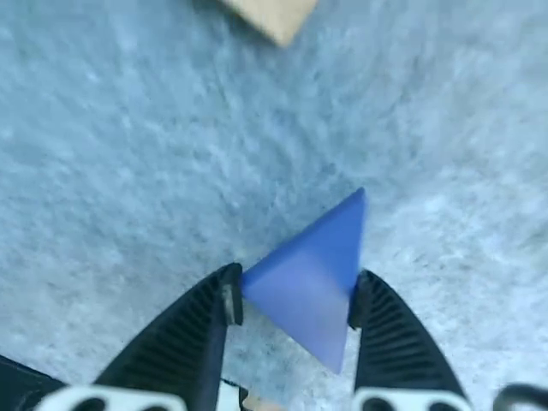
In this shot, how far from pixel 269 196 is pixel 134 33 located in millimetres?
57

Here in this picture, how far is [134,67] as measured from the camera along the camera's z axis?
10.3cm

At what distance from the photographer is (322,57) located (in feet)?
0.327

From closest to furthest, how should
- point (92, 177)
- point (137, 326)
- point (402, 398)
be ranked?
point (402, 398) < point (92, 177) < point (137, 326)

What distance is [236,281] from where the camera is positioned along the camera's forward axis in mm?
114

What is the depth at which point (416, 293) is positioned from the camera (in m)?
0.138

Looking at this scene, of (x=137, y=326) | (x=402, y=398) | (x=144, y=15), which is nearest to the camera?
(x=402, y=398)

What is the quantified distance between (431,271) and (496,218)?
0.027 metres

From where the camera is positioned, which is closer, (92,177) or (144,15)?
(144,15)

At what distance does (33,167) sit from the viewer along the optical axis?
0.391ft

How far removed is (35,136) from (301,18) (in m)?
0.084

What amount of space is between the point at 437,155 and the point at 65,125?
108mm

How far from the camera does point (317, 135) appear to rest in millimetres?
110

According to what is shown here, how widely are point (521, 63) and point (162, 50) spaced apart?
0.302 ft

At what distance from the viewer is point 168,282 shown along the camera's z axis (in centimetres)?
14.0

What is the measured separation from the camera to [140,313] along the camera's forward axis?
14.8cm

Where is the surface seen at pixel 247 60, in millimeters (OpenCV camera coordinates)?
(-9, -38, 101)

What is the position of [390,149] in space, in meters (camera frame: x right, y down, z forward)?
(0.031, -0.016, 0.112)

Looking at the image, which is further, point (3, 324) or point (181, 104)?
point (3, 324)

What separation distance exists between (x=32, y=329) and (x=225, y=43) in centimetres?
13.7

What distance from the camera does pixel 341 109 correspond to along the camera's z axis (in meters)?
0.106

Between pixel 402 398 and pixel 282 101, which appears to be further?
pixel 282 101

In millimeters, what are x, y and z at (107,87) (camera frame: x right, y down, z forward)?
(-48, -32, 106)
